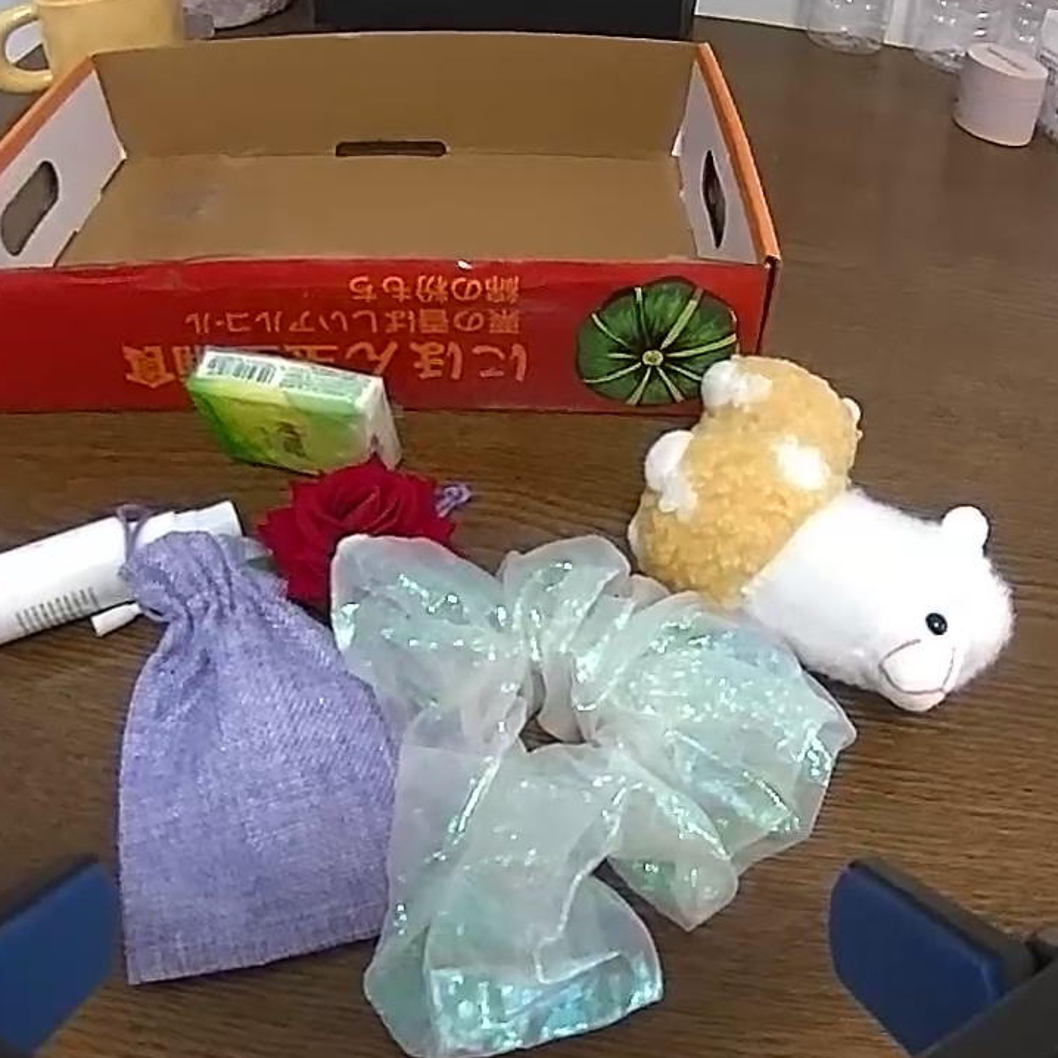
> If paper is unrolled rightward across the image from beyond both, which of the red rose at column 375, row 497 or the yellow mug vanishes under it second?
The red rose.
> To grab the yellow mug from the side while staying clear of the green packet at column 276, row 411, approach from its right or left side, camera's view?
Left.
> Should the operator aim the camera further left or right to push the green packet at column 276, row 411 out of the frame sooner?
Right.
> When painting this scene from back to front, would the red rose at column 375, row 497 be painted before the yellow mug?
No.
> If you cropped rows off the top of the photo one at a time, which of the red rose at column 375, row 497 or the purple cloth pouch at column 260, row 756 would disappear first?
The red rose.
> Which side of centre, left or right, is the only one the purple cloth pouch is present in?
Left.
